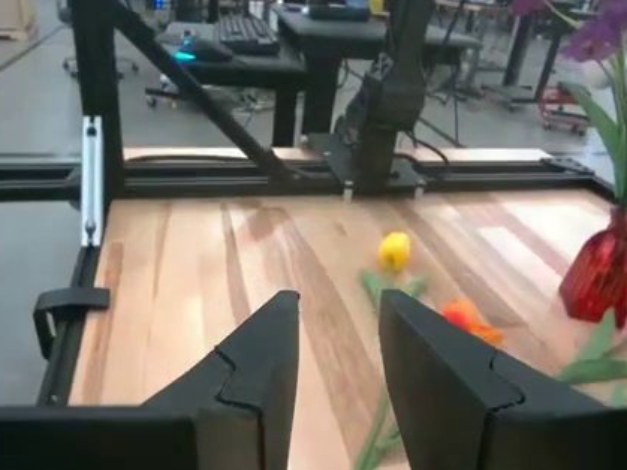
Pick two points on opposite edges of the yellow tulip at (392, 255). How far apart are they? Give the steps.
Physical size ~ 4.2 cm
Edge pixels: (388, 269), (400, 232)
Size in the image = sqrt((400 - 388)**2 + (269 - 232)**2) = 39 px
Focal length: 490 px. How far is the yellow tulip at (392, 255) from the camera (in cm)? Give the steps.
Depth = focal length * physical size / size in the image = 490 * 4.2 / 39 = 52.8 cm
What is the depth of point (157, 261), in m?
0.50
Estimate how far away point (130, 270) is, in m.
0.48
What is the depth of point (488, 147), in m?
3.49
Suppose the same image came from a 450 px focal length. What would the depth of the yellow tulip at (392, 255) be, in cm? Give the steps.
Depth = focal length * physical size / size in the image = 450 * 4.2 / 39 = 48.5 cm
